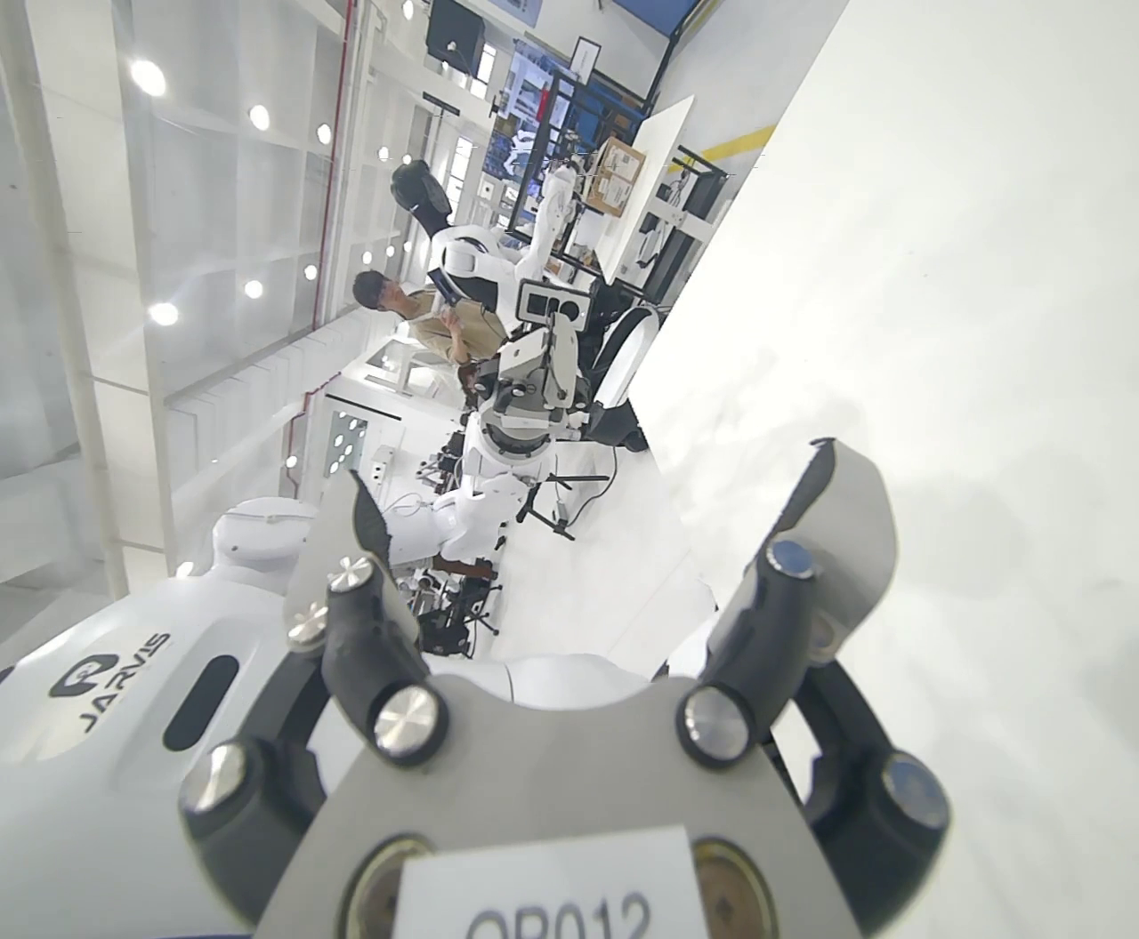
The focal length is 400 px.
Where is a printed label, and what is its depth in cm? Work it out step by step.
Location: (553, 888)
Endpoints: (399, 882), (697, 882)
Size in pixels = 697 - 399 = 298 px
Physical size ≈ 3.3 cm
Depth = focal length · physical size / size in pixels = 400 · 3.3 / 298 = 4.4 cm
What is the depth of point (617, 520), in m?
2.02
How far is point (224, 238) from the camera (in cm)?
328.6
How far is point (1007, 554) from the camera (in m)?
0.18
